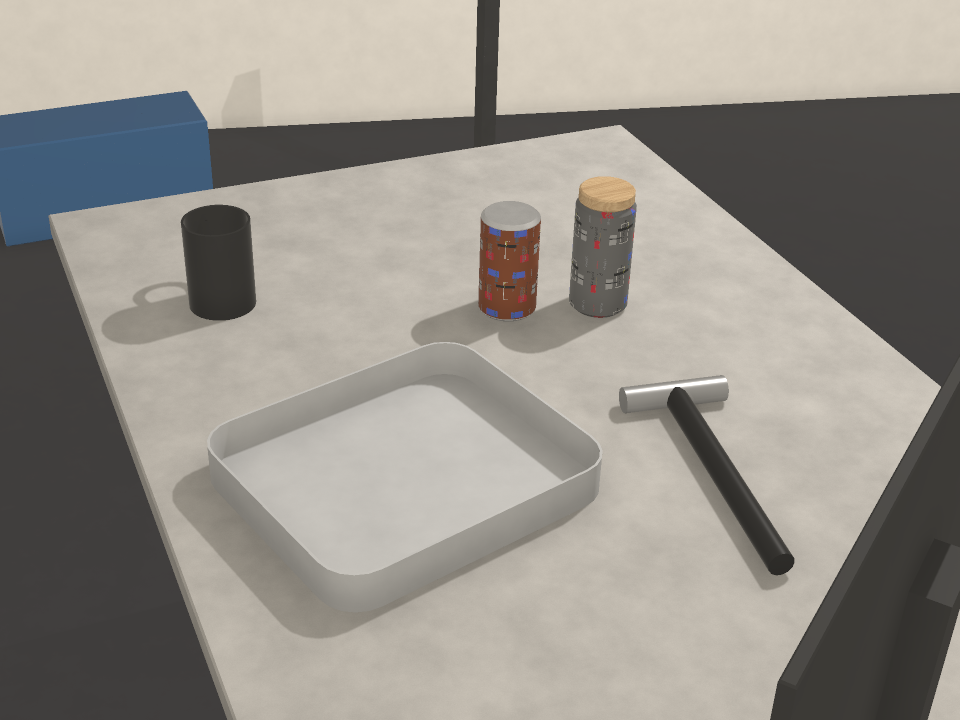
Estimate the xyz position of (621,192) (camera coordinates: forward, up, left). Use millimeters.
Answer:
(1519, 182, -154)

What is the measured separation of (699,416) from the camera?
1.39m

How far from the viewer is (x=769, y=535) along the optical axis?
4.056 ft

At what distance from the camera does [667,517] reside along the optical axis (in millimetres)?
1293

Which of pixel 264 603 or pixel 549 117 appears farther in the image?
pixel 549 117

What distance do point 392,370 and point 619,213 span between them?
0.999 feet

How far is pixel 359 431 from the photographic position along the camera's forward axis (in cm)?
138.8

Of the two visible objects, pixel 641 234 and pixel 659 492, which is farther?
pixel 641 234

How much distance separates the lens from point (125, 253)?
1.68 m

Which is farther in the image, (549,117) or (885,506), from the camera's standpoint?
(549,117)

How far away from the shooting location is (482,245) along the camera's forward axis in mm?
1539

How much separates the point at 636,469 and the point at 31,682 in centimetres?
115.2

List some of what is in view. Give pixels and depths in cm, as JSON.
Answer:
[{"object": "jar", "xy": [602, 246], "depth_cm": 152.9}, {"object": "hammer", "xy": [713, 456], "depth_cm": 133.4}]

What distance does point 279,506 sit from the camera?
1.29 meters

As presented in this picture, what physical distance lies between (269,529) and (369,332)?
369 mm

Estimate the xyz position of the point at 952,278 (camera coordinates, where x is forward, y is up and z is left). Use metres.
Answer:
(3.164, 0.184, -1.069)

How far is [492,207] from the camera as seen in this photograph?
1541mm

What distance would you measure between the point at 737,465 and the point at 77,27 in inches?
105.61
